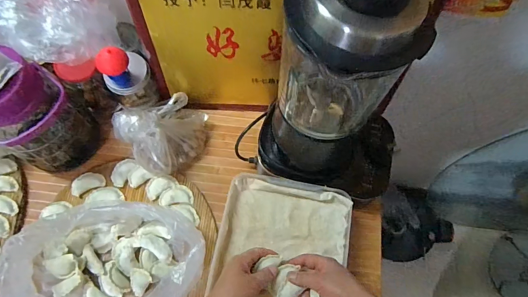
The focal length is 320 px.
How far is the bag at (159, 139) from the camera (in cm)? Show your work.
Endpoints: (113, 133), (207, 133)
Actual size ≈ 18.6 cm
Apparent size = 207 - 113 = 94 px
Depth = focal length * actual size / apparent size = 320 * 18.6 / 94 = 63.3 cm
